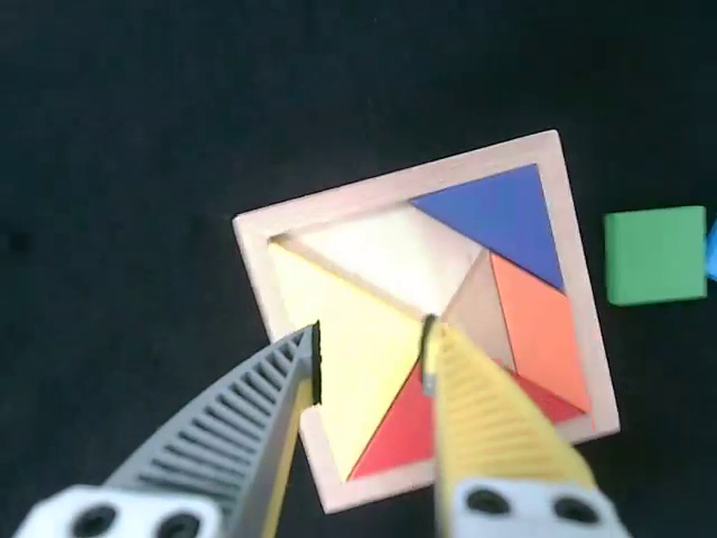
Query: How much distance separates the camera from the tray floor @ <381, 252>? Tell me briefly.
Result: About 186 millimetres from the camera.
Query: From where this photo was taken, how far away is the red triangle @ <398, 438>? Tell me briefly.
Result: Looks like 194 millimetres.
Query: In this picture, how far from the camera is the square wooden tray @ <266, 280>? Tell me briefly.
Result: 184 millimetres, roughly.
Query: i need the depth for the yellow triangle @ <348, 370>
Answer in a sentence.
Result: I'd estimate 190 millimetres.
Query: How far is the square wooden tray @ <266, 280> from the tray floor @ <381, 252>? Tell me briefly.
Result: Estimated: 43 millimetres.
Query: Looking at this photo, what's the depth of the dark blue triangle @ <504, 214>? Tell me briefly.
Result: Estimated at 184 millimetres.
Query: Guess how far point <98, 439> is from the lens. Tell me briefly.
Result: Roughly 195 millimetres from the viewpoint.
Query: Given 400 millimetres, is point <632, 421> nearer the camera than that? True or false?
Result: true
